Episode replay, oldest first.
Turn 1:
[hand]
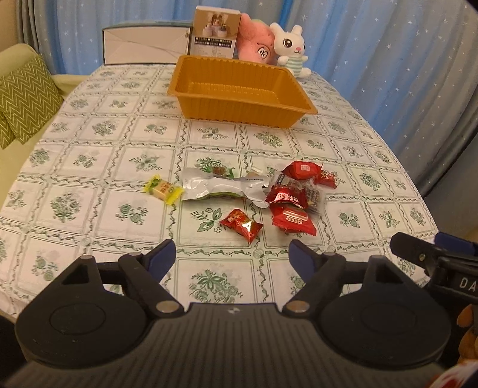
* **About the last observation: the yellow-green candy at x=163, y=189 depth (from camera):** 27.1 centimeters
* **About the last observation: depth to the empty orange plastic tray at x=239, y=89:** 50.6 centimeters
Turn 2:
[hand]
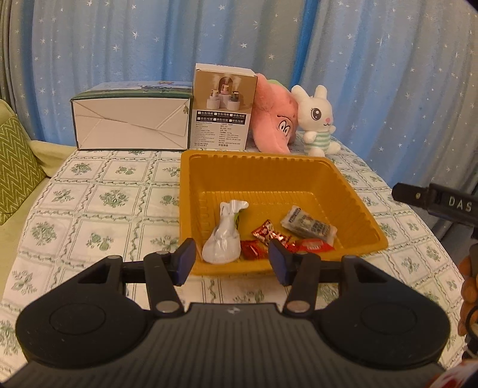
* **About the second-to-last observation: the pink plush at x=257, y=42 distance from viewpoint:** 58.1 centimeters
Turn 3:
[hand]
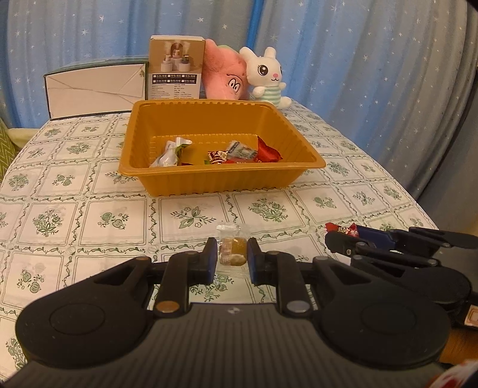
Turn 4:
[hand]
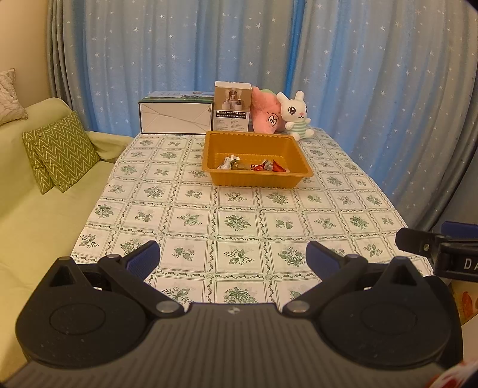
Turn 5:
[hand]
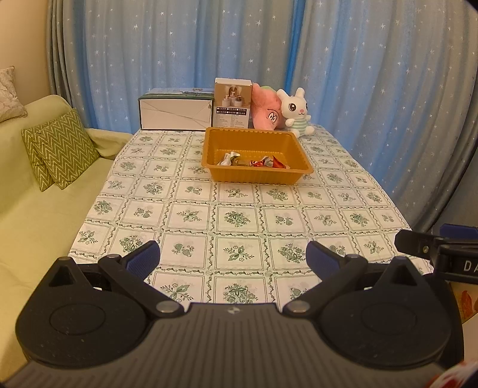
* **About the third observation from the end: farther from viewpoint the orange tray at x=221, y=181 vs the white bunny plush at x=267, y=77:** the white bunny plush
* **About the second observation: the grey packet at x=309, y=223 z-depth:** 32.1 centimeters
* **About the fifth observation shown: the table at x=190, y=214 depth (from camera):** 46.3 centimeters
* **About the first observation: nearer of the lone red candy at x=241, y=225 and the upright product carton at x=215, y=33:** the lone red candy
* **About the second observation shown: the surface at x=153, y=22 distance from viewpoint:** 57.3 centimeters
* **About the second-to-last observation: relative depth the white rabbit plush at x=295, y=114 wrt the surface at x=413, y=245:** 63.6 centimeters
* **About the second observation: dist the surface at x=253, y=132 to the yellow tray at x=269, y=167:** 17.8 centimeters
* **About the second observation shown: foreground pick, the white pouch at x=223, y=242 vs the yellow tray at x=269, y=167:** the white pouch
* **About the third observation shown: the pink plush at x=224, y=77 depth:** 52.6 centimeters
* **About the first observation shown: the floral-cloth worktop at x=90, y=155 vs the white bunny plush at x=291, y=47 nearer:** the floral-cloth worktop
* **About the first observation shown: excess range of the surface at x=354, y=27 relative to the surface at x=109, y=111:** 26.8 centimeters
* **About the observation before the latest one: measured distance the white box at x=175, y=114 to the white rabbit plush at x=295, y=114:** 43.8 centimeters
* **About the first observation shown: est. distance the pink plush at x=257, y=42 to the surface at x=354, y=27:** 49.9 centimeters
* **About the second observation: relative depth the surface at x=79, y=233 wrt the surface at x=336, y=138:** -54.6 centimeters
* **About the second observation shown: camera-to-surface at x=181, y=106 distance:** 42.6 centimeters
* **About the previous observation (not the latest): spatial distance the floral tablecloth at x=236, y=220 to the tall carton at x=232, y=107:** 46.9 centimeters
